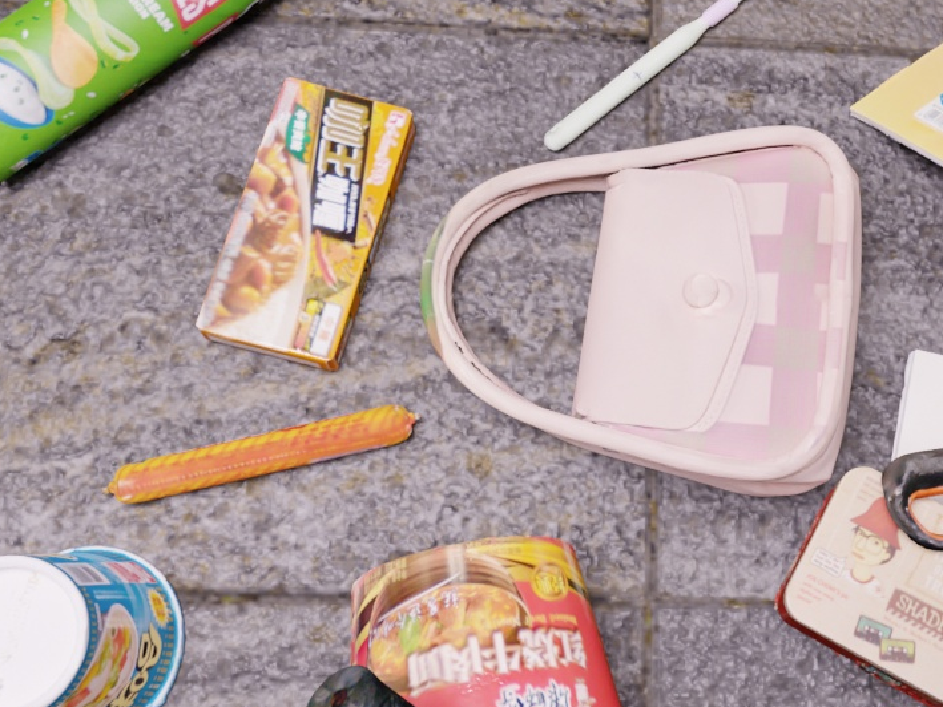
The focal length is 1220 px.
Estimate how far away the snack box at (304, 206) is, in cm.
67.4
